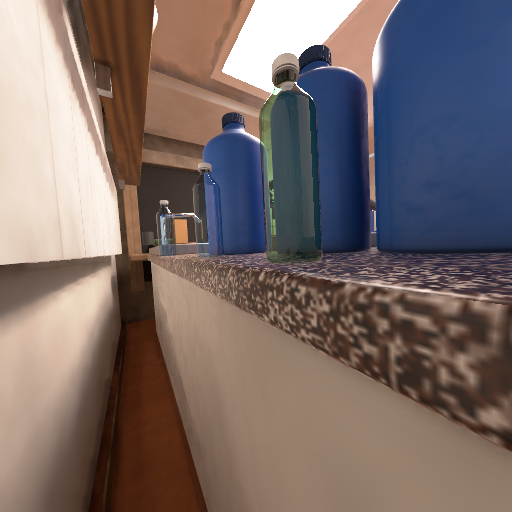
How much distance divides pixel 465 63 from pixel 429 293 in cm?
32.6

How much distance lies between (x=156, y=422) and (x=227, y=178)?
4.409 ft

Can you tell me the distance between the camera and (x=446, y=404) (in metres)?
0.084

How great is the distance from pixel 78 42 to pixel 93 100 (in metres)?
0.563

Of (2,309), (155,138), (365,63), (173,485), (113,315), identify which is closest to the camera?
(2,309)

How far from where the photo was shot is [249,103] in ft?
8.428

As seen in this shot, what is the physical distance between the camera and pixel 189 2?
1.486 m

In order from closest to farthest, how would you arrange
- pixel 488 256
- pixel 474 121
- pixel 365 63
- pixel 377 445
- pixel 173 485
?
pixel 377 445 < pixel 488 256 < pixel 474 121 < pixel 173 485 < pixel 365 63

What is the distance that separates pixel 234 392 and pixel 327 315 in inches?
15.13

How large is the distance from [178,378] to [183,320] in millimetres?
481

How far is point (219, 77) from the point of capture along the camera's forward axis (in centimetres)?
203.5

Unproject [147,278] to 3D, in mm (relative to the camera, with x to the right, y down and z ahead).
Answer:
(-1455, 302, 2676)

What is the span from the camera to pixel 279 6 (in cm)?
143.9

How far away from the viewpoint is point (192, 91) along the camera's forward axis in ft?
6.872

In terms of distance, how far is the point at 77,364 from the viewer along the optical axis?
756 mm

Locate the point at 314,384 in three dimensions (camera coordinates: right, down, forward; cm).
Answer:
(6.4, 14.0, 21.7)

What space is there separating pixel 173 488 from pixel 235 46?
9.422ft

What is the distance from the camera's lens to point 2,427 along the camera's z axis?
1.119 ft

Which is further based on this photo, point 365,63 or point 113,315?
point 365,63

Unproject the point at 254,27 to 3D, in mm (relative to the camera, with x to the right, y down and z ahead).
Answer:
(-12, -1795, 1568)

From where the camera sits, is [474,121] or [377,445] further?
[474,121]

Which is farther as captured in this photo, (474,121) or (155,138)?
(155,138)

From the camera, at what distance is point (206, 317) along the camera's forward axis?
55.0 centimetres
